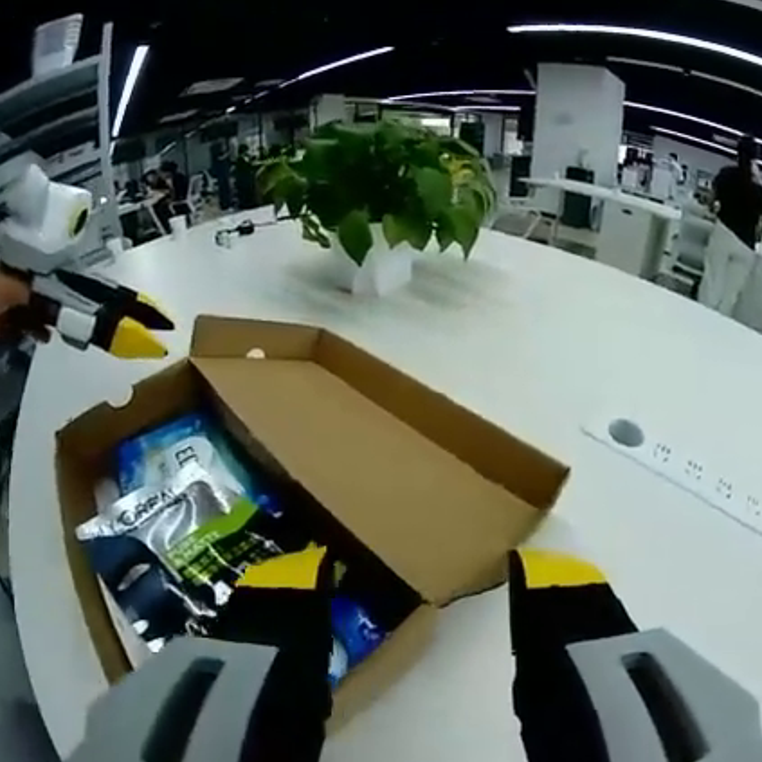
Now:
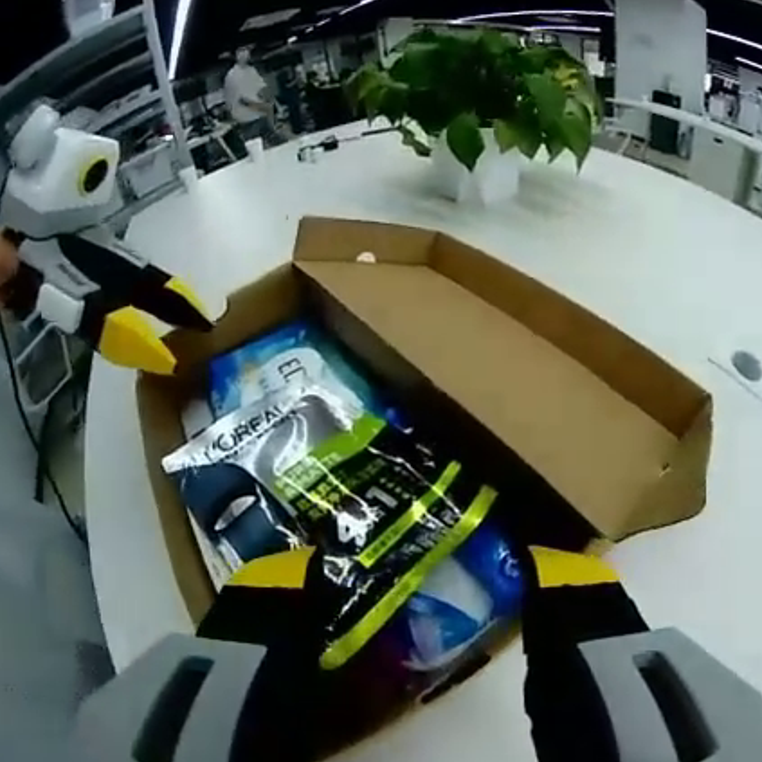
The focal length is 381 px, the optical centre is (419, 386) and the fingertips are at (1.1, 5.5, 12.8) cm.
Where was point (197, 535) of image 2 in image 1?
[104, 594]
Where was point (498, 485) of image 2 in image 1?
[346, 562]
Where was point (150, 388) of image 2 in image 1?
[67, 461]
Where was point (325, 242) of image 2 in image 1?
[218, 339]
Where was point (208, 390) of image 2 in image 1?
[116, 470]
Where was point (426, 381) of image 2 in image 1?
[286, 472]
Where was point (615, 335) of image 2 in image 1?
[475, 422]
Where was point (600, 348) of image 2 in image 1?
[461, 433]
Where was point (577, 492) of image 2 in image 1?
[408, 568]
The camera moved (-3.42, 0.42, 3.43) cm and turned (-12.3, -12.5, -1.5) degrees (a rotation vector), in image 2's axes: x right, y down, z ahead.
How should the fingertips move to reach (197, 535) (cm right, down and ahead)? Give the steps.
Match in image 1: (104, 594)
Lens distortion: too large to triangulate
Estimated depth: about 16.3 cm
Right of the camera: about -11.6 cm
Down from the camera: about 7.8 cm
Offset = (right, down, depth) - fingertips = (-11.6, 7.8, 16.3) - (1.1, 5.5, 12.8) = (-12.7, 2.3, 3.5) cm
Between the fingers? no
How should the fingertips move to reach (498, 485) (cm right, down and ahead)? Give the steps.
Match in image 1: (346, 562)
Lens distortion: too large to triangulate
Estimated depth: about 17.2 cm
Right of the camera: about 3.7 cm
Down from the camera: about 4.7 cm
Offset = (right, down, depth) - fingertips = (3.7, 4.7, 17.2) - (1.1, 5.5, 12.8) = (2.6, -0.8, 4.4) cm
Between the fingers? no
